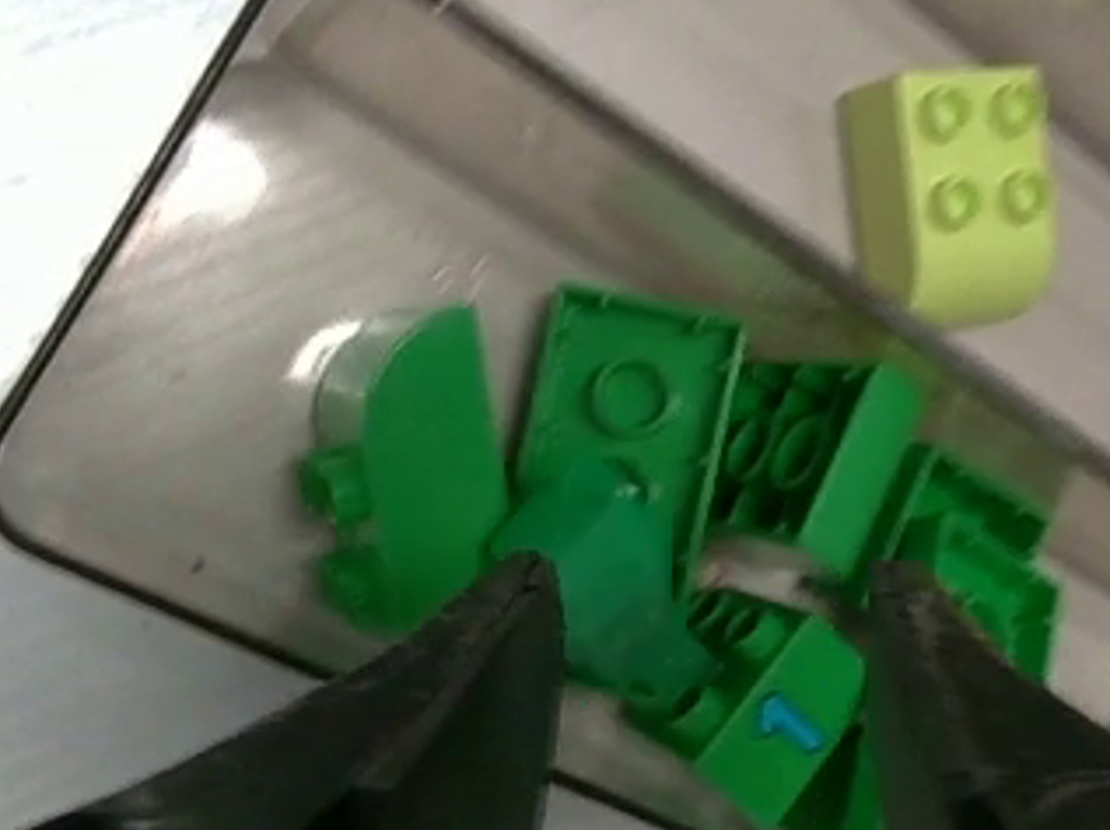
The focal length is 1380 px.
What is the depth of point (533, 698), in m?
0.129
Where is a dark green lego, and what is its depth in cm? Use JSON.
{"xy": [821, 429], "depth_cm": 21.7}
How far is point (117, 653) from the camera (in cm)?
20.6
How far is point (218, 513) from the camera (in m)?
0.212
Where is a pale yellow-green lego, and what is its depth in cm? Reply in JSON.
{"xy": [950, 183], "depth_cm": 24.5}
